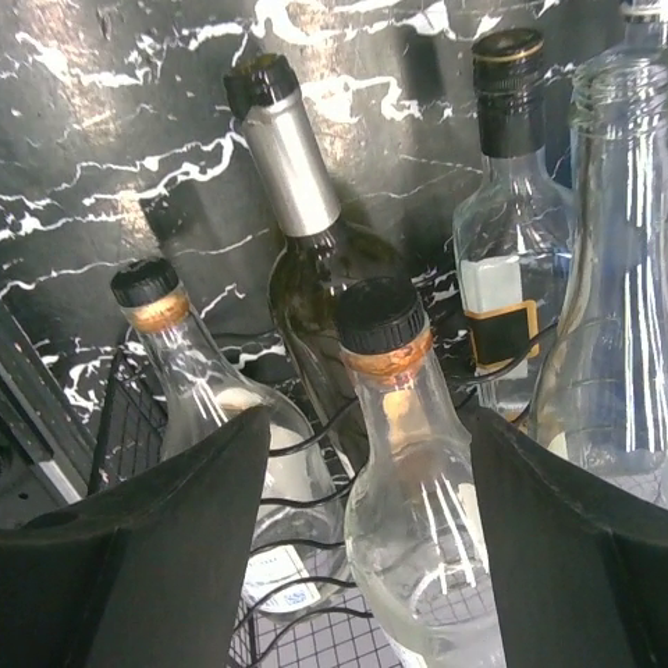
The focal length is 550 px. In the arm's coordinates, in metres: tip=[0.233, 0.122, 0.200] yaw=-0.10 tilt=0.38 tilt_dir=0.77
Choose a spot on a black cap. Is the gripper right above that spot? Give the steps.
Black cap: at (379, 313)
Going straight down, the gripper lands at: (346, 358)
Offset right in the image ~ 0.011 m
Offset up in the image ~ 0.015 m
Image right, in the arm's axes = (cos(yaw), sin(yaw)) = (cos(-0.10), sin(-0.10)) = (0.995, -0.100)
Image up, in the arm's axes = (-sin(yaw), cos(yaw)) = (0.100, 0.995)
Move = offset right * image right + offset up * image up = 0.011 * (0.995, -0.100) + 0.015 * (0.100, 0.995) = (0.012, 0.014) m
Goal = tip + move = (0.233, 0.122) + (0.012, 0.014) = (0.245, 0.136) m
Distance to move = sqrt(0.012**2 + 0.014**2) = 0.018 m
Lined up (within 0.02 m)? 0.018 < 0.02, so yes
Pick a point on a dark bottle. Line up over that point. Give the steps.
Dark bottle: at (330, 253)
Going straight down, the gripper lands at: (346, 358)
Offset right in the image ~ 0.014 m, ignoring height (the point only appears left of the landing spot because of the viewpoint)
Offset up in the image ~ -0.007 m, ignoring height (the point only appears above the landing spot because of the viewpoint)
Image right, in the arm's axes = (cos(yaw), sin(yaw)) = (cos(-0.10), sin(-0.10)) = (0.995, -0.100)
Image up, in the arm's axes = (-sin(yaw), cos(yaw)) = (0.100, 0.995)
Move = offset right * image right + offset up * image up = 0.014 * (0.995, -0.100) + (-0.007) * (0.100, 0.995) = (0.013, -0.008) m
Goal = tip + move = (0.233, 0.122) + (0.013, -0.008) = (0.246, 0.114) m
Distance to move = sqrt(0.013**2 + (-0.008)**2) = 0.015 m
Already lined up (within 0.02 m)? 0.015 < 0.02, so yes
